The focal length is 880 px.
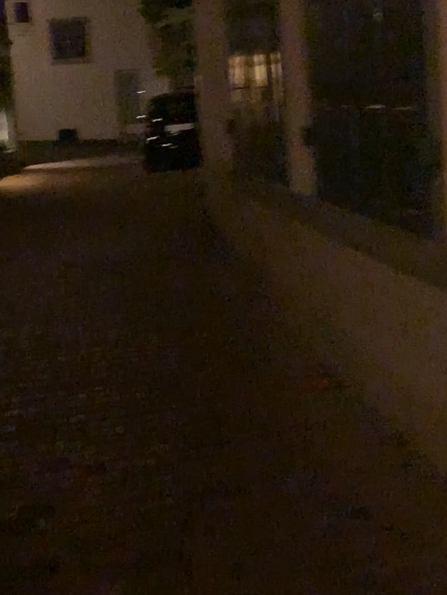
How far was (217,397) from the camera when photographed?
421 cm

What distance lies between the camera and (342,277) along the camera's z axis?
4.23 metres

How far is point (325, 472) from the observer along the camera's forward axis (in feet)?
11.0

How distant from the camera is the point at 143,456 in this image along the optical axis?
3680 millimetres

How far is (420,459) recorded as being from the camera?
132 inches

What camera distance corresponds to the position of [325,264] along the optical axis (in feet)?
14.4

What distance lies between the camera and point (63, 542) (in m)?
3.05

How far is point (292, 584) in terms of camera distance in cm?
266

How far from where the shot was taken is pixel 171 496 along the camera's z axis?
3.30m
